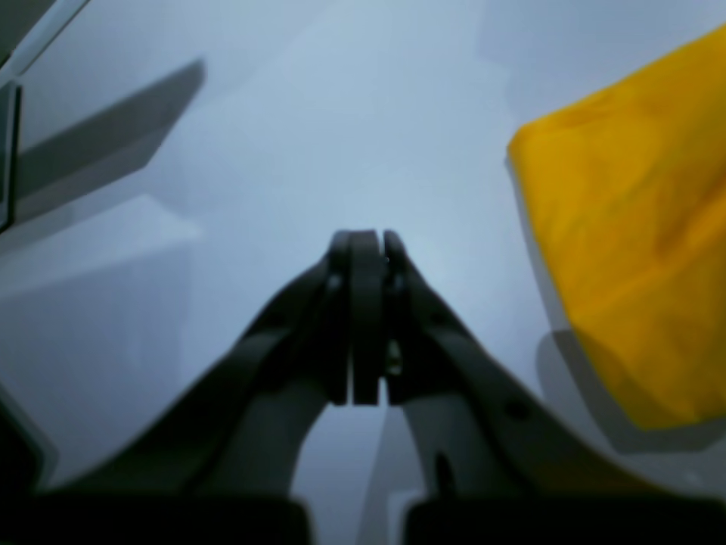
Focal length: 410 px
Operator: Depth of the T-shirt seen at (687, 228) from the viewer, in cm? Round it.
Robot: roughly 17 centimeters
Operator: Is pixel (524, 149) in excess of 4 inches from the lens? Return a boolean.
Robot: true
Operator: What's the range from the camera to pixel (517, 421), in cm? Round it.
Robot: roughly 6 centimeters
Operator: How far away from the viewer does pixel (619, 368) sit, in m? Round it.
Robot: roughly 0.17 meters
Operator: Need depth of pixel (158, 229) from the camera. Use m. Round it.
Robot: roughly 0.36 meters
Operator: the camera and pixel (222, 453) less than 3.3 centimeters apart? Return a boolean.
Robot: false
